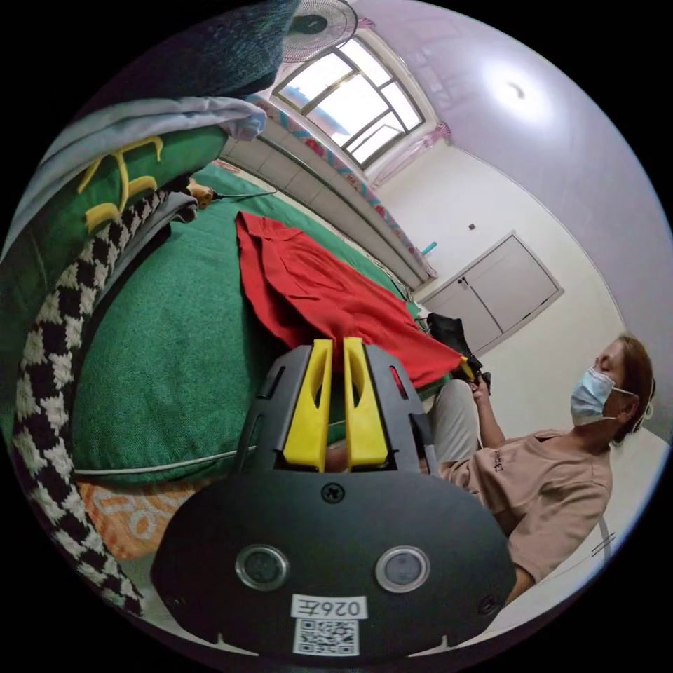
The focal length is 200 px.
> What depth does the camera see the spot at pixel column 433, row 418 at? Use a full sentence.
By my estimate, the spot at pixel column 433, row 418 is 57.2 centimetres from the camera.
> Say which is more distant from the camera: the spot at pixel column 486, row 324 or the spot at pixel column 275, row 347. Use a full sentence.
Seen from the camera, of the spot at pixel column 486, row 324 and the spot at pixel column 275, row 347 the further one is the spot at pixel column 486, row 324.
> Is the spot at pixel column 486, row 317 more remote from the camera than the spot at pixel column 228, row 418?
Yes
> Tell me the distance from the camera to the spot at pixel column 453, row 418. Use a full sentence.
The spot at pixel column 453, row 418 appears at a camera distance of 52.7 centimetres.
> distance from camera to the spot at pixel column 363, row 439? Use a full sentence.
In this image, the depth of the spot at pixel column 363, row 439 is roughly 6.8 centimetres.
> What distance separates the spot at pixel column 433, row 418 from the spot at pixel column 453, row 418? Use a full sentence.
Measured point to point, the spot at pixel column 433, row 418 and the spot at pixel column 453, row 418 are 6.6 centimetres apart.
